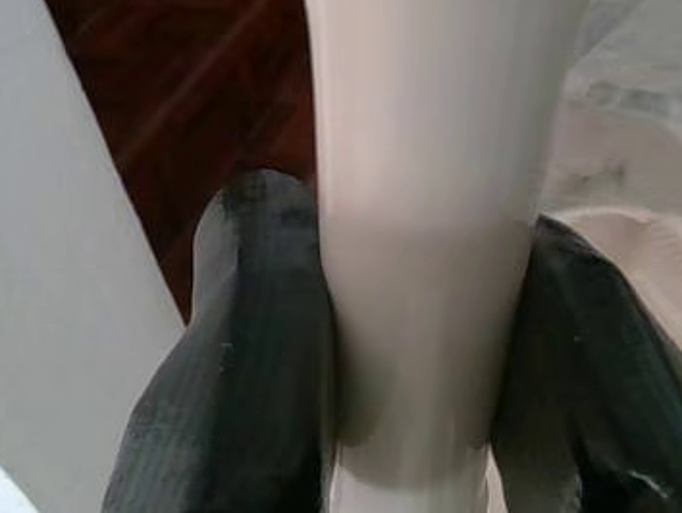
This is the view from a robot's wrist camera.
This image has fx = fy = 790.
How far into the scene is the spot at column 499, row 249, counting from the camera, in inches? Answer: 2.8in
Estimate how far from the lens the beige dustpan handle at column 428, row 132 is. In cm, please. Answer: 6.2cm
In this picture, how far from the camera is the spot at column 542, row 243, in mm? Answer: 83mm
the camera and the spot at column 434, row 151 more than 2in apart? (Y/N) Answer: Y
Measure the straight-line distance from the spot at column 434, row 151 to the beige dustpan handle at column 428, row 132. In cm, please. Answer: 0.2cm
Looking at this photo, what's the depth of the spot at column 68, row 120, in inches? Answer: 15.0in
